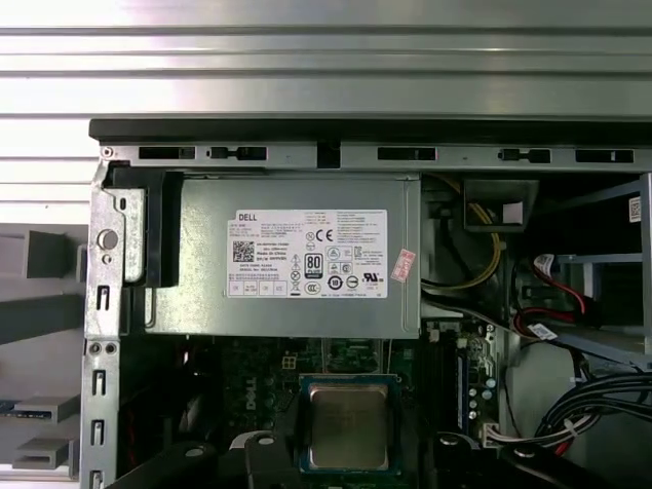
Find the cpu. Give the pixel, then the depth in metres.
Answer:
(350, 425), 0.151 metres

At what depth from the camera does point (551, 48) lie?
1.182 feet

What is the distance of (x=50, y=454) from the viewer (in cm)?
32.1

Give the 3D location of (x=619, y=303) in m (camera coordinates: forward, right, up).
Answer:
(0.249, 0.183, -0.037)

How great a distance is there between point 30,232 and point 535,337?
40.1 cm

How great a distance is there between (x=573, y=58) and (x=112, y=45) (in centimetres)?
41.6

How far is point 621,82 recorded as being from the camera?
357 millimetres

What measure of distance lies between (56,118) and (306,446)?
37.4 cm

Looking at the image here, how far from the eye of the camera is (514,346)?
0.336 meters

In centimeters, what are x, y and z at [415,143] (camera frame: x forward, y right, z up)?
(18.7, 4.1, 4.7)

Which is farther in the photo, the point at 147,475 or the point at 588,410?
the point at 588,410

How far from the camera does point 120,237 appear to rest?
18.5cm

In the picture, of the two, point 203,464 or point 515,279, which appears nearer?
point 203,464

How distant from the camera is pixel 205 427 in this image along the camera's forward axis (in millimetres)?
269

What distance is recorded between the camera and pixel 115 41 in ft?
1.216

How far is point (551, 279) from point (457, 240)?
89mm

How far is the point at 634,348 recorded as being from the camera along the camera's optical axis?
19.9 centimetres

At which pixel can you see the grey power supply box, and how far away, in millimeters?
(285, 255), 197 millimeters

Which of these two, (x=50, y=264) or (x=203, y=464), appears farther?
(x=50, y=264)
